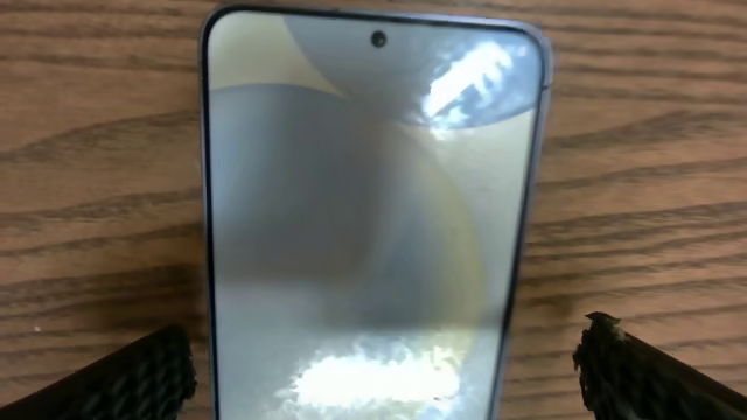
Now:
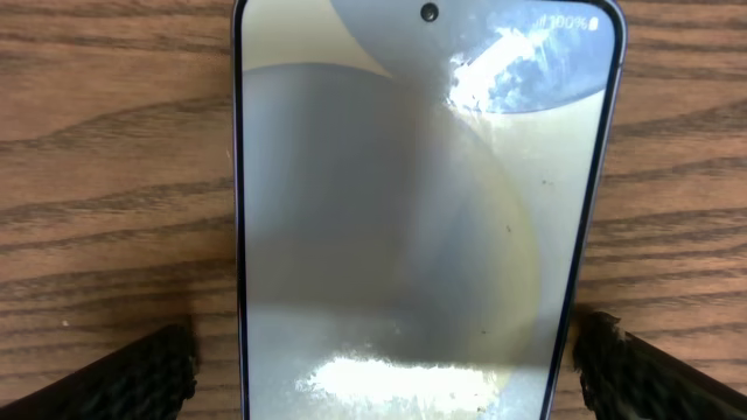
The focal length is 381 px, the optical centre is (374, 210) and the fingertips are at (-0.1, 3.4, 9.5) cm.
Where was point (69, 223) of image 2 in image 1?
[41, 232]
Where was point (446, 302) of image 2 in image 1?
[400, 298]
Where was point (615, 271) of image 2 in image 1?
[555, 269]
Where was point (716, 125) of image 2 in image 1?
[633, 139]
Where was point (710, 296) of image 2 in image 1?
[637, 290]
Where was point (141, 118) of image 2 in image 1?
[113, 132]
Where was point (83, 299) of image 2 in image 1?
[56, 304]
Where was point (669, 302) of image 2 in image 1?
[601, 296]
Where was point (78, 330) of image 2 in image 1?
[51, 335]
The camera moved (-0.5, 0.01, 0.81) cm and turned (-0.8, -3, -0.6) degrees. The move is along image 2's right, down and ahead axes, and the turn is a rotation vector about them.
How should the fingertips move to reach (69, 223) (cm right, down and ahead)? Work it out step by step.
Same point in image 1: (41, 232)
Lens distortion: small
Without the rotation = (41, 232) rotated by (0.8, 3, 0.6) degrees = (75, 223)
Shift in x = 75 - 69 = 6 px, too small to triangulate
Depth ≈ 9.0 cm
Right of the camera = (x - centre x) · depth / focal length = (69 - 374) · 9.0 / 381 = -7.2 cm
Down from the camera = (y - centre y) · depth / focal length = (223 - 210) · 9.0 / 381 = 0.3 cm
From the fingertips = (right, down, depth) - fingertips = (-7.2, 0.3, 9.0) - (-0.1, 3.4, 9.5) = (-7.1, -3.1, -0.5) cm
Between the fingers? no
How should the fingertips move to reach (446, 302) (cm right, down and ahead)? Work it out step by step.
Same point in image 1: (400, 298)
Lens distortion: small
Without the rotation = (400, 298) rotated by (0.8, 3, 0.6) degrees = (419, 293)
Shift in x = 419 - 446 = -27 px
Pixels from centre = 419 - 374 = 45 px
Depth = (focal length · move right - pixels from centre · move ahead) / shift = (381 · (-0.5) - 45 · 0.81) / (-27) = (-190.5 - 36.45) / (-27) = -226.95 / (-27) = 8.4 cm
Right of the camera = (x - centre x) · depth / focal length = (446 - 374) · 8.4 / 381 = 1.6 cm
Down from the camera = (y - centre y) · depth / focal length = (302 - 210) · 8.4 / 381 = 2.0 cm
From the fingertips = (right, down, depth) - fingertips = (1.6, 2.0, 8.4) - (-0.1, 3.4, 9.5) = (1.7, -1.4, -1.1) cm
Between the fingers? maybe
